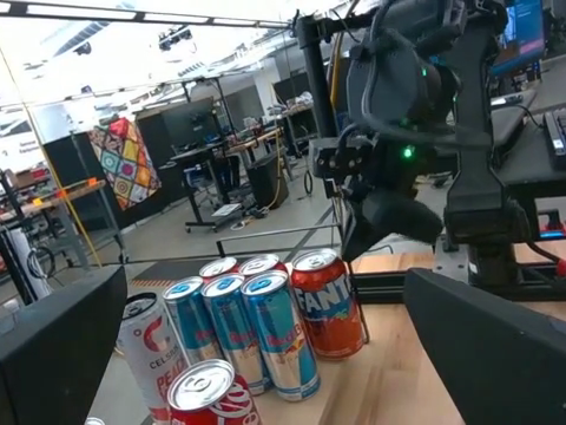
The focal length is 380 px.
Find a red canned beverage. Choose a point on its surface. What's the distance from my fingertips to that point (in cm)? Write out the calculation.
Where the fingertips would meet: pixel (267, 282), depth ≈ 11.0 cm
Red canned beverage: pixel (209, 391), depth ≈ 28.1 cm
Forward = object depth − fingertip depth = 28.1 − 11.0 = 17.1 cm
Right of the fingertips ≈ -2.7 cm
Down from the fingertips ≈ 11.0 cm
Distance = √(forward² + right² + down²) = √(17.1² + (-2.7)² + 11.0²) = 20.5 cm
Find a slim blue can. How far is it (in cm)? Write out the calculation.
Position in the image: (284, 346)
Edge pixels: (261, 273), (302, 399)
Size in pixels = √((302 − 261)² + (399 − 273)²) = 133 px
Physical size ≈ 14.1 cm
Depth = focal length × physical size / size in pixels = 380 × 14.1 / 133 = 40.3 cm
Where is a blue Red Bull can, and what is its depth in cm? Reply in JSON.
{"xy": [183, 295], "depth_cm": 44.2}
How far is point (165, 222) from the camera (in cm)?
556.9
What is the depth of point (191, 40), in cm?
547.7
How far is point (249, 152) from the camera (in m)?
4.801
